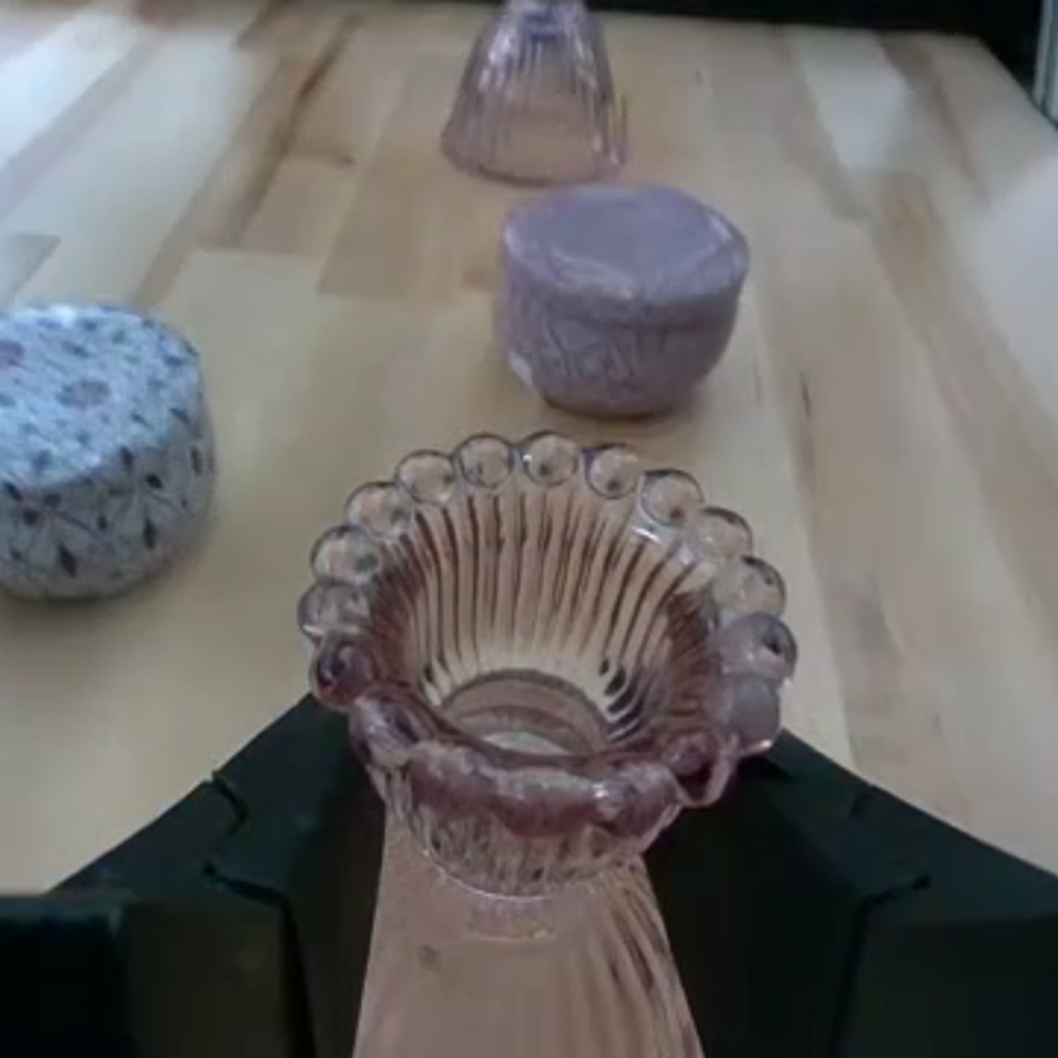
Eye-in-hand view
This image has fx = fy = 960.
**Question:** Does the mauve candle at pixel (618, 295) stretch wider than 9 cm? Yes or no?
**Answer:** No.

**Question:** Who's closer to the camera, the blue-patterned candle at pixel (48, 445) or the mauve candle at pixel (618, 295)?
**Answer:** The blue-patterned candle.

